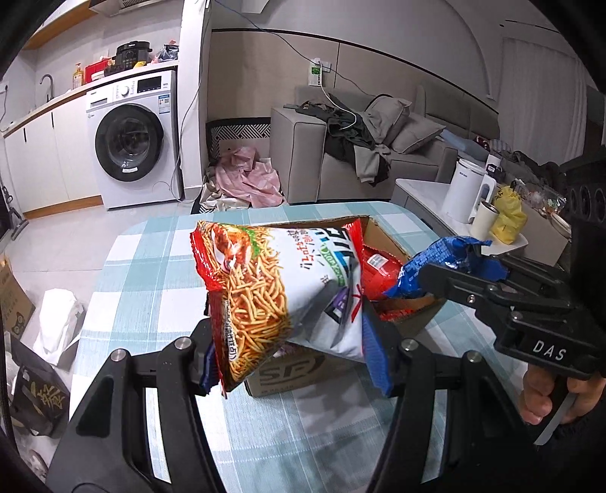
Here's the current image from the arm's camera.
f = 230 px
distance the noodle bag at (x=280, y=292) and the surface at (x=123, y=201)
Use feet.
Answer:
6.8
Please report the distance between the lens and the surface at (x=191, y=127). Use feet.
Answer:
4.6
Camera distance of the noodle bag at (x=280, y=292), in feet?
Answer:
0.3
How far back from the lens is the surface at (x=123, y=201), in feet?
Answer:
5.1
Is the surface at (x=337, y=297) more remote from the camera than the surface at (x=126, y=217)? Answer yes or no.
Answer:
no
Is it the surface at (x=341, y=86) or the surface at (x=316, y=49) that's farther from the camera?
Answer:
surface at (x=341, y=86)
